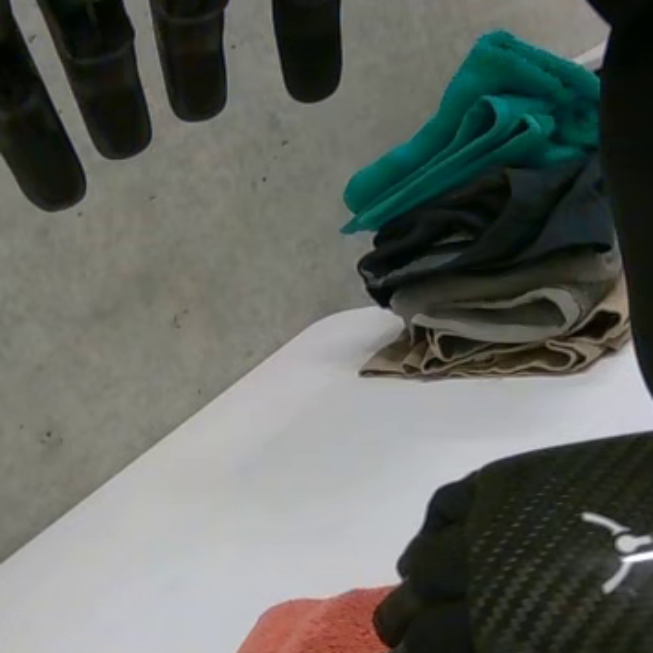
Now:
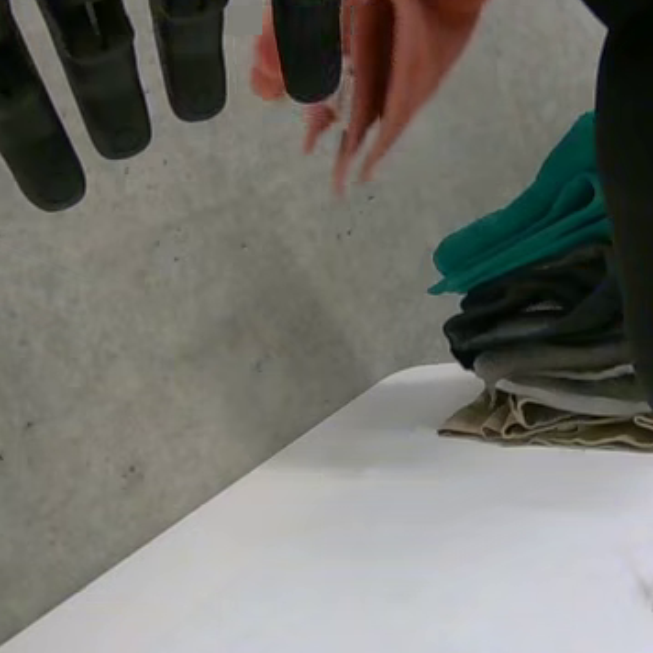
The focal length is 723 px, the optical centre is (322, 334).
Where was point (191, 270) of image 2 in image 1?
[97, 225]
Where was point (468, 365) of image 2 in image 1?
[385, 304]
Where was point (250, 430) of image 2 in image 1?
[172, 386]
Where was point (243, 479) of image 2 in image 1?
[168, 436]
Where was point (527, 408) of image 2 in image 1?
[443, 341]
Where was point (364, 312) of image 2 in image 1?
[284, 260]
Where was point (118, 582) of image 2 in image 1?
[41, 549]
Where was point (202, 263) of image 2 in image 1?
[109, 217]
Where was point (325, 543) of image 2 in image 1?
[249, 492]
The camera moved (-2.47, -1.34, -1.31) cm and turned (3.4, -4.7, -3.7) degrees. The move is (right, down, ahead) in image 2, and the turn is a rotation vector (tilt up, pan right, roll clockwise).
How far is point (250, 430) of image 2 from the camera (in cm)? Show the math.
Same point in image 1: (172, 386)
Lens distortion: small
Corrected for the turn = (172, 386) rotated by (-3.4, 4.7, 3.7) degrees = (228, 421)
Shift in x = 228 - 250 = -22 px
Pixels from centre = 228 - 322 = -94 px
Depth = (focal length * move right - pixels from centre * move ahead) / shift = (723 * (-2.47) - (-94) * (-1.31)) / (-22) = (-1785.81 - 123.14) / (-22) = -1908.95 / (-22) = 86.8 cm
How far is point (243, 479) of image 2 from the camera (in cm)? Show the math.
Same point in image 1: (168, 436)
Lens distortion: small
Corrected for the turn = (168, 436) rotated by (-3.4, 4.7, 3.7) degrees = (220, 470)
Shift in x = 220 - 243 = -23 px
Pixels from centre = 220 - 322 = -102 px
Depth = (focal length * move right - pixels from centre * move ahead) / shift = (723 * (-2.47) - (-102) * (-1.31)) / (-23) = (-1785.81 - 133.62) / (-23) = -1919.43 / (-23) = 83.5 cm
